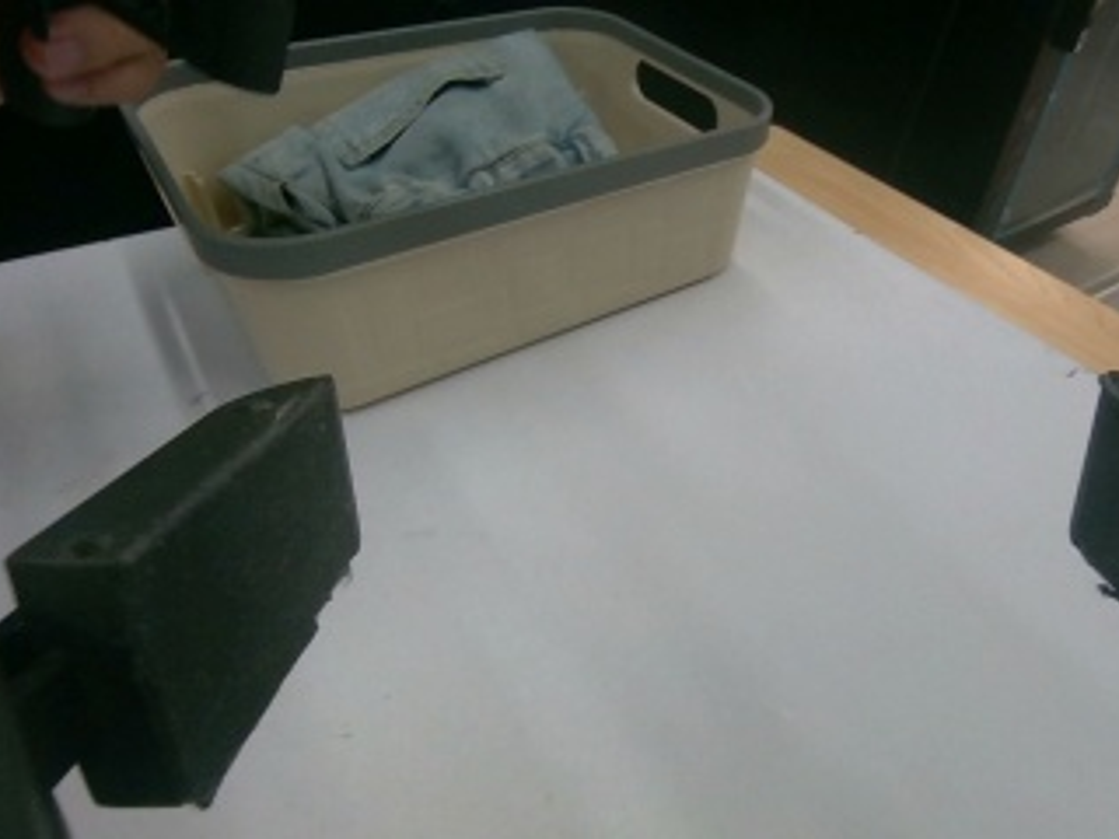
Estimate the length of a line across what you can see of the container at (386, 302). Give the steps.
Actual size: about 24.0 cm
Edge pixels: (194, 247), (753, 154)
Size in the image = sqrt((753 - 194)^2 + (247 - 154)^2) = 567 px
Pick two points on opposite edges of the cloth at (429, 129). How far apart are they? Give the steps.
Actual size: about 18.2 cm
Edge pixels: (227, 184), (575, 91)
Size in the image = sqrt((575 - 227)^2 + (184 - 91)^2) = 360 px
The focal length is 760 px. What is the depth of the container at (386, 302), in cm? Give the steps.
Depth = focal length * actual size / size in the image = 760 * 24.0 / 567 = 32.2 cm
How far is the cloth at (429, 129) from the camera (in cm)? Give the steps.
Depth = focal length * actual size / size in the image = 760 * 18.2 / 360 = 38.4 cm
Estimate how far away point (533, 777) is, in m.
0.22
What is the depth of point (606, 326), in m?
0.39
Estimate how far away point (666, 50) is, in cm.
42.8
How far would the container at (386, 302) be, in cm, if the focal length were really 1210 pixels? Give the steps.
Depth = focal length * actual size / size in the image = 1210 * 24.0 / 567 = 51.2 cm
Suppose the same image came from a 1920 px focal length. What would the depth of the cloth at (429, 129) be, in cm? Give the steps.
Depth = focal length * actual size / size in the image = 1920 * 18.2 / 360 = 97.1 cm
